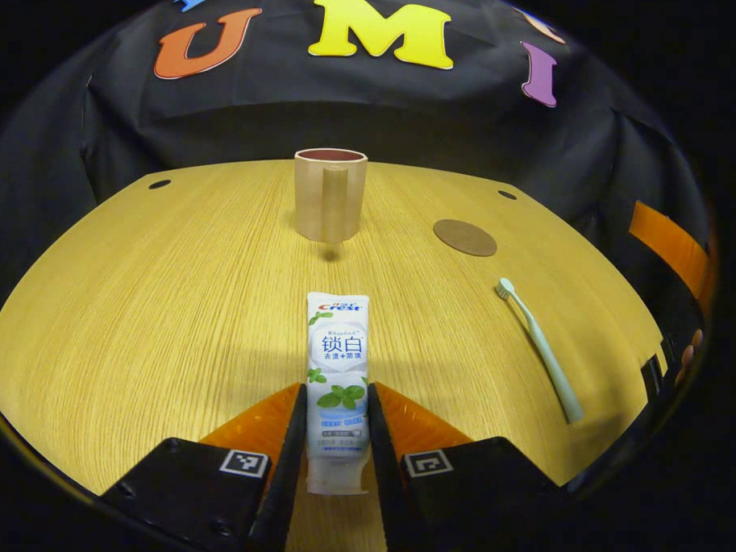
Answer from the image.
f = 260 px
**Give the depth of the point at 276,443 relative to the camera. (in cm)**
Its depth is about 8 centimetres.

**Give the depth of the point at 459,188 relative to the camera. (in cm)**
Its depth is about 51 centimetres.

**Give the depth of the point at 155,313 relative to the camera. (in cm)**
Its depth is about 16 centimetres.

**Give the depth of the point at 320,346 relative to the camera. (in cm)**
Its depth is about 13 centimetres.

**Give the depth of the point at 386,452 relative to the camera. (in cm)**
Its depth is about 7 centimetres.

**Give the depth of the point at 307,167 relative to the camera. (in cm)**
Its depth is about 22 centimetres.

